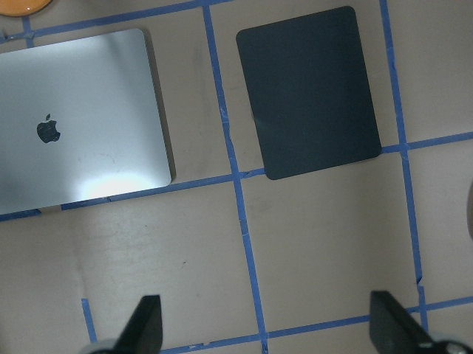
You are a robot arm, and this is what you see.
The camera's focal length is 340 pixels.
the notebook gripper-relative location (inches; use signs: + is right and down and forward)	-9.4, -4.1, +12.7
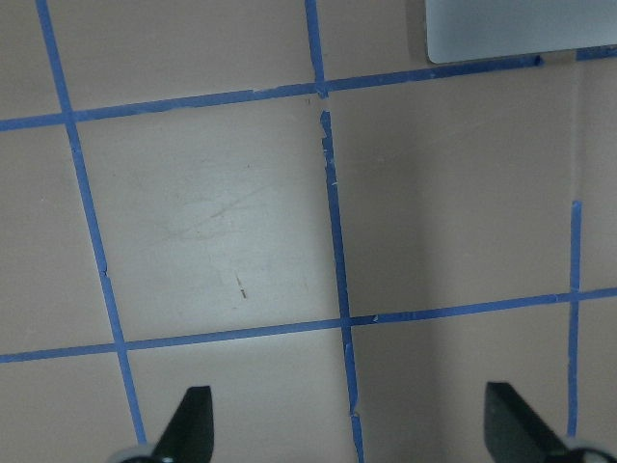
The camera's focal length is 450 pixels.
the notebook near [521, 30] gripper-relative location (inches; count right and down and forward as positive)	+6.8, -8.3, +10.5
